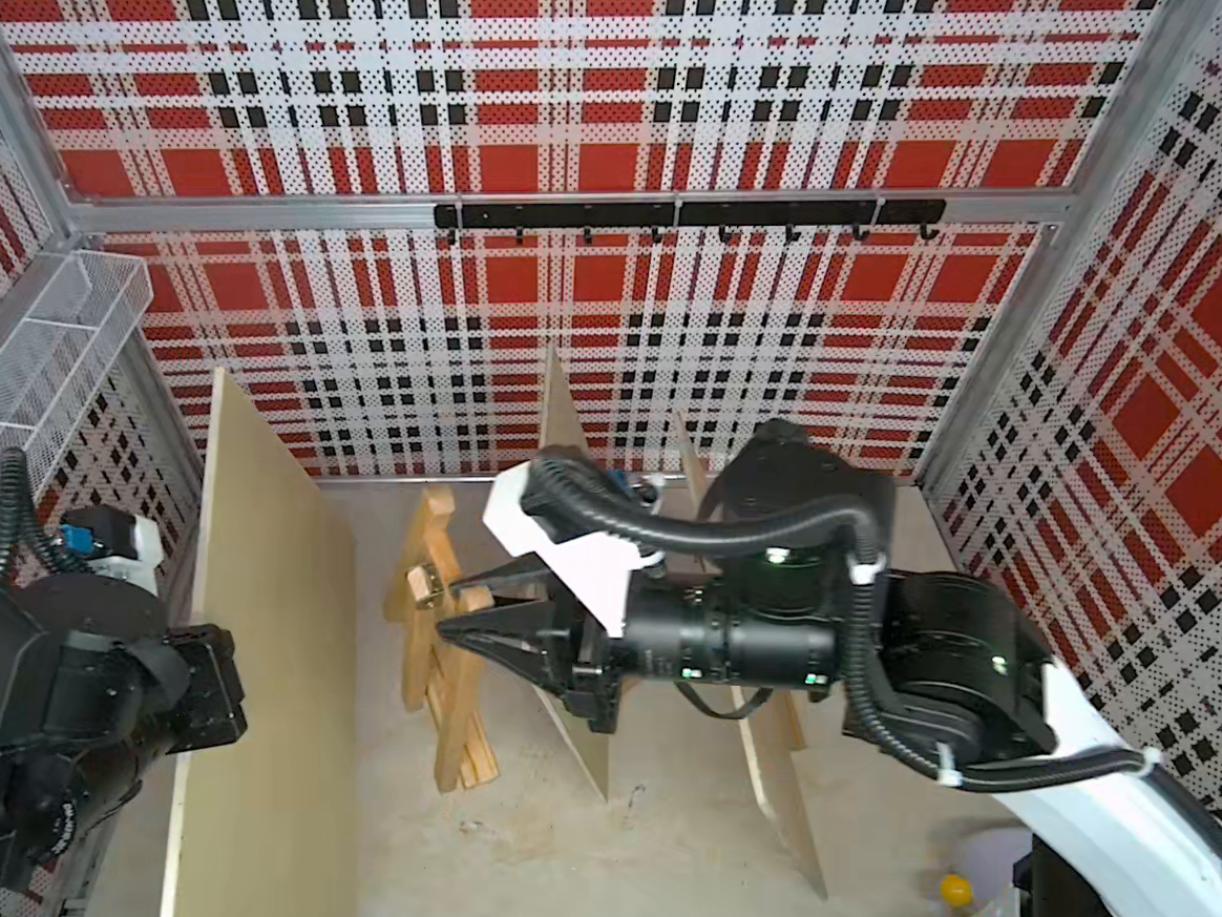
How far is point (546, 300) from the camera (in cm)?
103.7
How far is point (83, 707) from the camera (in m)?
0.326
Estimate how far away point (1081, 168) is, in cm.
88.4
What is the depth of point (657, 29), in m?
0.784
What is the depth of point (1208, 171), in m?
0.756
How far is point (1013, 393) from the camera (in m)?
1.064
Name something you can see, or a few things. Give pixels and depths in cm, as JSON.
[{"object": "black hook rail", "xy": [861, 215], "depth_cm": 90.9}]
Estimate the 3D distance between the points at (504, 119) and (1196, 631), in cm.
89.6
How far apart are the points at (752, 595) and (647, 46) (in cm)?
71.6
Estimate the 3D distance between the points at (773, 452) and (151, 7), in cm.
81.6
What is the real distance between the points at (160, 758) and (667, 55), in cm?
81.1
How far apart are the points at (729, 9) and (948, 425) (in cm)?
68.7
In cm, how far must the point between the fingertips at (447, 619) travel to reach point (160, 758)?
17.6
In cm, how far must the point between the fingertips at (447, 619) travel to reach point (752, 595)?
17.9
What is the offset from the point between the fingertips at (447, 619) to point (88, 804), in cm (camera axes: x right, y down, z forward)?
-15.3, 7.7, -8.9
